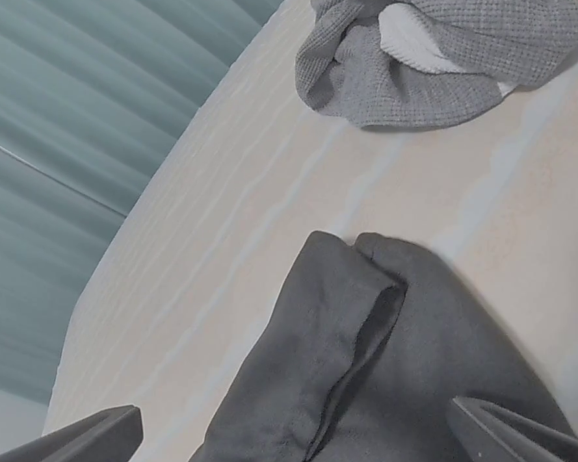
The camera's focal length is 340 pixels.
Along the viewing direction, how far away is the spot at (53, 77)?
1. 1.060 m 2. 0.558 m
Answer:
1
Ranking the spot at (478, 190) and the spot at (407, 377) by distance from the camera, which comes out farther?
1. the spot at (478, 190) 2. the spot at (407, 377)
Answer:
1
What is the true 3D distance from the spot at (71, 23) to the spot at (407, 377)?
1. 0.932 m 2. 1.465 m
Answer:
2
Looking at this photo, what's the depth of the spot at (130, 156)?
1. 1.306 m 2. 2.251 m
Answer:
1
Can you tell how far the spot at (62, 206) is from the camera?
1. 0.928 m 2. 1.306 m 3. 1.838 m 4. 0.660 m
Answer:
2
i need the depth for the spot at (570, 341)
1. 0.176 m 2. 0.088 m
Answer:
2
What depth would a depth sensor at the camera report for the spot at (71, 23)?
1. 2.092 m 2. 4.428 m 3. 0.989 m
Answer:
3
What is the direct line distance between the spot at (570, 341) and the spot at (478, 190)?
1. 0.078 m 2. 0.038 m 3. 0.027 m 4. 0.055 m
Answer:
1
